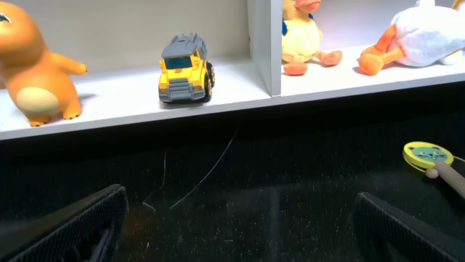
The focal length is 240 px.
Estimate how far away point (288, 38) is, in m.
0.339
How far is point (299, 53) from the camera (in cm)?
34.9
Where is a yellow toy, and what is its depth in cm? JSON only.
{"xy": [302, 36], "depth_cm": 34.0}
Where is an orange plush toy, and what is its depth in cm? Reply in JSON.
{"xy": [36, 70], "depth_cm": 27.3}
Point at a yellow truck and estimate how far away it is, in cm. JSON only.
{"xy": [186, 84], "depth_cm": 27.7}
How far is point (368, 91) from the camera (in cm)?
30.1
